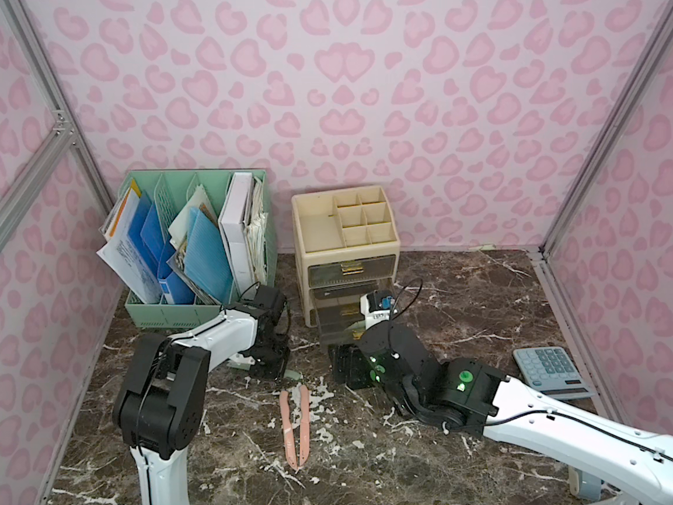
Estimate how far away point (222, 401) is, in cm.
95.3
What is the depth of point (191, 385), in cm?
52.7
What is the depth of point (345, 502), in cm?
81.8
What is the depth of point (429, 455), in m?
0.87
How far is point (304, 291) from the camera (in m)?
0.95
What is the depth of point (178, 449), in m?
0.53
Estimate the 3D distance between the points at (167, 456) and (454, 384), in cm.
35.9
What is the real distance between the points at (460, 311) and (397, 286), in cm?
17.1
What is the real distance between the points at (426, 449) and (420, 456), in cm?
1.9
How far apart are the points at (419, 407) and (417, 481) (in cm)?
39.8
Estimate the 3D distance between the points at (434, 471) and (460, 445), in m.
0.08
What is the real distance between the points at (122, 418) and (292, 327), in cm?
57.7
